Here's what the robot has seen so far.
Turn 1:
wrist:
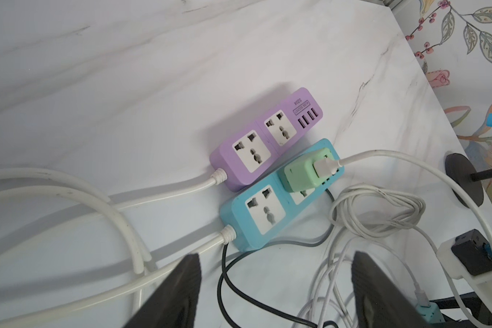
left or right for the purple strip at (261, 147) left
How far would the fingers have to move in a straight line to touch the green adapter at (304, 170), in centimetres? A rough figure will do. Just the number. 14
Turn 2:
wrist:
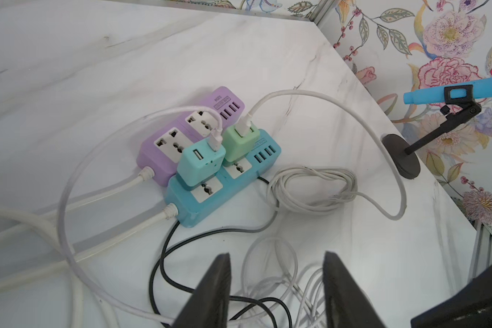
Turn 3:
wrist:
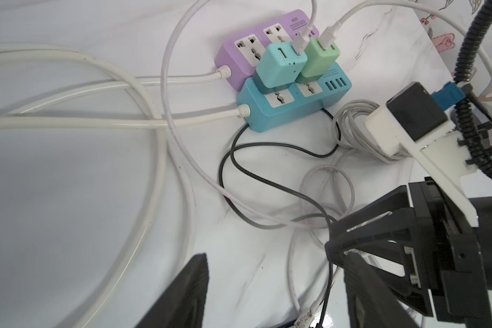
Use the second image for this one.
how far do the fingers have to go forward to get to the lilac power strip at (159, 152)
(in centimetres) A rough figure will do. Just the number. 17
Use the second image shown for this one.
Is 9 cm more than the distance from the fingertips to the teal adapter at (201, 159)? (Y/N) N
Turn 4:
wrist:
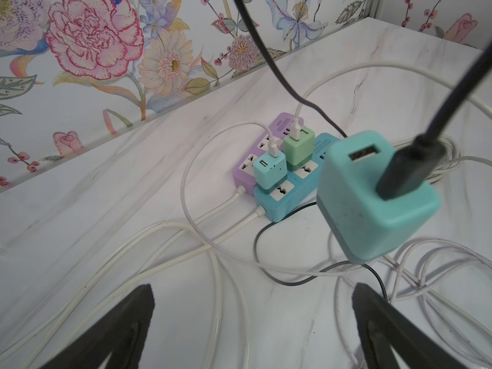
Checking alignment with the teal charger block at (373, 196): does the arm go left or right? right
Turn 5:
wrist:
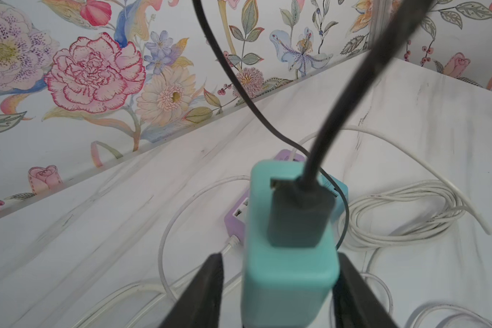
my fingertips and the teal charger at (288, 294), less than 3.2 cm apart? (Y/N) Y
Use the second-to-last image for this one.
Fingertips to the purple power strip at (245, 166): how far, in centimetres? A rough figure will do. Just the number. 24
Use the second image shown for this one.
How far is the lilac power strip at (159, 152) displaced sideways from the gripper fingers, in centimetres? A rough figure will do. 13 left
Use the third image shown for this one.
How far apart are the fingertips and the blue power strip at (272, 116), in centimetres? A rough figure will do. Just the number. 16
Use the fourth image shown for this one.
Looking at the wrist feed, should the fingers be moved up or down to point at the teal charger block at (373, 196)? up
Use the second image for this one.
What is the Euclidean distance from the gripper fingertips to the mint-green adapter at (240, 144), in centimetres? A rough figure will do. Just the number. 18
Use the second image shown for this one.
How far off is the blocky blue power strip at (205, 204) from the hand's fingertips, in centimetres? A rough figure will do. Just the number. 18
